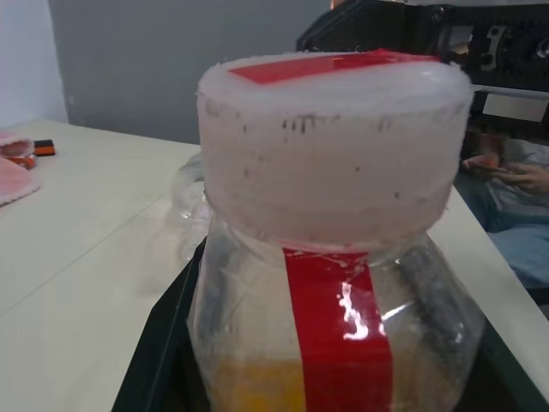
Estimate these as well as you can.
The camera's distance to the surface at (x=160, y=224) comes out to 14.5 in.
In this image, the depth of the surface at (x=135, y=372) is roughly 2.3 in.
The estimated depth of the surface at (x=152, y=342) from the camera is 2.4 in.
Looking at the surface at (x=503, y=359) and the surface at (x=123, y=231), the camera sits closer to the surface at (x=503, y=359).
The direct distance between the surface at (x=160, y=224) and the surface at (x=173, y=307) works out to 12.6 in.
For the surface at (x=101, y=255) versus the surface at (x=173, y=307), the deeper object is the surface at (x=101, y=255).
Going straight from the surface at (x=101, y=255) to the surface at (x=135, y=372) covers 11.3 in.
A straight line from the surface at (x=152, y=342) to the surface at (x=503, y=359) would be 2.6 in long.
